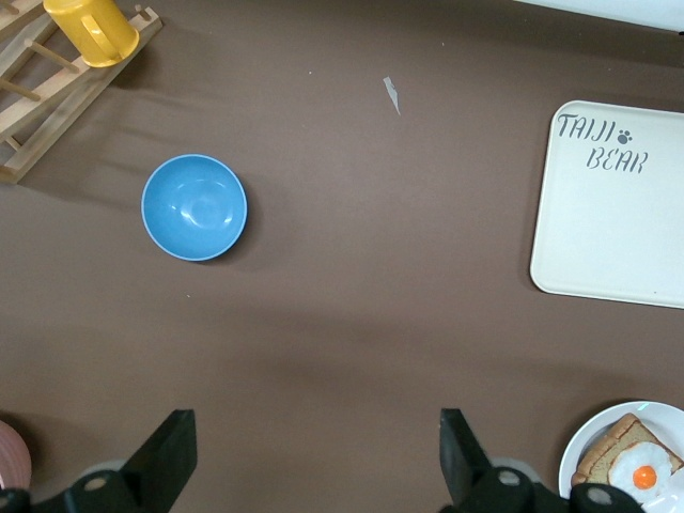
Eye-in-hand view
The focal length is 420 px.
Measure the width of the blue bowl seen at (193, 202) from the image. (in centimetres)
Maybe 13.1 cm.
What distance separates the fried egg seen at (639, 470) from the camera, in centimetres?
About 55.2 cm.
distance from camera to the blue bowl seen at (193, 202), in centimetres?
About 55.5 cm from the camera.
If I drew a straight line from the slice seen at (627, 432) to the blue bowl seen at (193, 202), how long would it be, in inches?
About 25.8 in, straight-line.
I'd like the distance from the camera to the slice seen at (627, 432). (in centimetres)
Maybe 54.6 cm.
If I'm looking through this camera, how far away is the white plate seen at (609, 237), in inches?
22.6 in, roughly.
